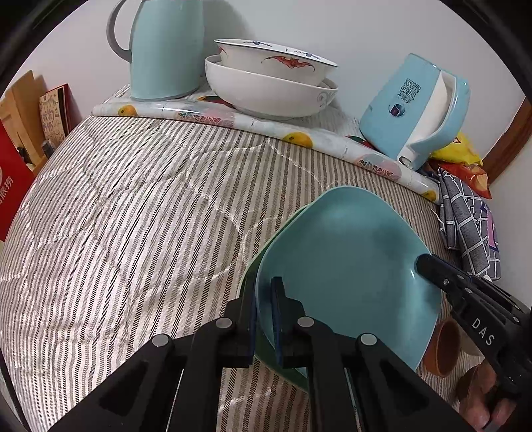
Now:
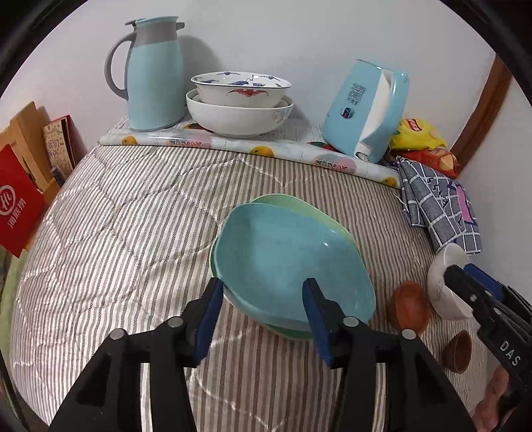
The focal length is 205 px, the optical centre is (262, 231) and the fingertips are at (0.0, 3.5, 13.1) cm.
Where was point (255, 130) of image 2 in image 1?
[293, 111]
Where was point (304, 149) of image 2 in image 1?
[347, 144]
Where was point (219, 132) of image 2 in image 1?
[245, 108]
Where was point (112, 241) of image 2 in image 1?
[92, 248]
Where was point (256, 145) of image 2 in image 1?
[292, 130]
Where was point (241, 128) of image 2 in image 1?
[277, 106]
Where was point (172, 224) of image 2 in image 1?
[174, 231]
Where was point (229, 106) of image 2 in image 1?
[265, 75]
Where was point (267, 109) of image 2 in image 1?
[312, 87]
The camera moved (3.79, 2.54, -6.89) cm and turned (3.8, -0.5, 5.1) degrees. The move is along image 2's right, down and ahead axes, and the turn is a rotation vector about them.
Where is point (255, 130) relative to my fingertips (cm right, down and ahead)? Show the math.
In image 1: (293, 111)
Lens distortion: too large to triangulate
Depth by eye ≈ 29.6 cm
Right of the camera ≈ -1.1 cm
Down from the camera ≈ -15.9 cm
From the fingertips = (right, down, depth) − fingertips = (-1.1, -15.9, 29.6) − (0.0, 3.5, 13.1) = (-1.1, -19.4, 16.5) cm
Between the fingers? no
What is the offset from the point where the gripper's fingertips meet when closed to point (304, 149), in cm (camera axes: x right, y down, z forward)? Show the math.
In image 1: (347, 144)
Lens distortion: too large to triangulate
Depth by eye ≈ 31.0 cm
Right of the camera ≈ 6.8 cm
Down from the camera ≈ -13.3 cm
From the fingertips = (right, down, depth) − fingertips = (6.8, -13.3, 31.0) − (0.0, 3.5, 13.1) = (6.8, -16.8, 17.9) cm
Between the fingers? no
